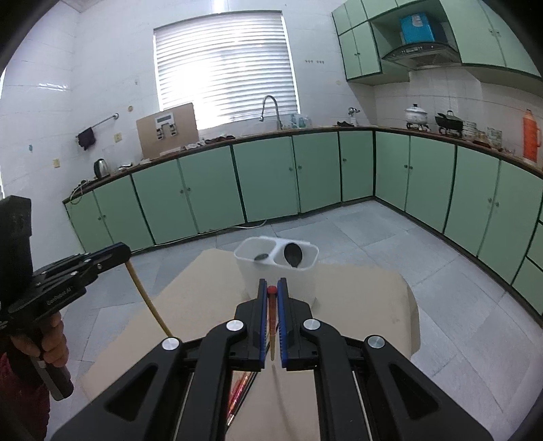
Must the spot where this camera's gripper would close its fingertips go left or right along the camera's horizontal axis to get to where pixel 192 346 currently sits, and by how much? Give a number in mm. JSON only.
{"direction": "left", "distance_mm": 33}

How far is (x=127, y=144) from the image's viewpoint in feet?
5.45

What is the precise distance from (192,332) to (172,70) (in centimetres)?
231.8

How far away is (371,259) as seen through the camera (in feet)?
4.08

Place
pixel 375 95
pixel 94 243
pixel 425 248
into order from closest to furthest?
pixel 425 248, pixel 94 243, pixel 375 95

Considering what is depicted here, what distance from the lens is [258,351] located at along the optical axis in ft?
0.23

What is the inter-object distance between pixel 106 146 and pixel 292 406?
8.346ft

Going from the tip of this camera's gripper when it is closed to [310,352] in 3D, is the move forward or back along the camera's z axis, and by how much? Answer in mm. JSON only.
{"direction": "back", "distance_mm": 61}

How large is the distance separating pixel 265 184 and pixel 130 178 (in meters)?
1.16

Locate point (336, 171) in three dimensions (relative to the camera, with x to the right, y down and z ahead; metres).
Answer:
(0.594, -0.550, 1.799)

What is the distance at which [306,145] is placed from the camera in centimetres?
161.1

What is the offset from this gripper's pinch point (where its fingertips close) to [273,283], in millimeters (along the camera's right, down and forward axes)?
(3, 55, 229)

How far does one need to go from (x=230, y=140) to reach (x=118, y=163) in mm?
1341

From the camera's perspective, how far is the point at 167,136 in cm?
151.9

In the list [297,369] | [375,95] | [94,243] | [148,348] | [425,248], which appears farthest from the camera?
[375,95]

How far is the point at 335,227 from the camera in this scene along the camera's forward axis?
1.67m

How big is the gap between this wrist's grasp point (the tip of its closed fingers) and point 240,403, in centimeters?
25.1

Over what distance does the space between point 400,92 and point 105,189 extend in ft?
10.36

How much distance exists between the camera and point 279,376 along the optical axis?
272 mm

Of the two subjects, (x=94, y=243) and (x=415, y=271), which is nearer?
(x=415, y=271)

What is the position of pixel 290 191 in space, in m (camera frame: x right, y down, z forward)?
(0.161, -0.337, 1.759)

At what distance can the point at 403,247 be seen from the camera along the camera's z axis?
4.192 feet

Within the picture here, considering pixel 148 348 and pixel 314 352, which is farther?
pixel 148 348

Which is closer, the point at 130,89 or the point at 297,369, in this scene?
the point at 297,369

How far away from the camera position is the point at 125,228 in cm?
155.8

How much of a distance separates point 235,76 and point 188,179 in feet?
4.00

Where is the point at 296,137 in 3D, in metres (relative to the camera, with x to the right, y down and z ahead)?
(0.199, -0.761, 1.560)
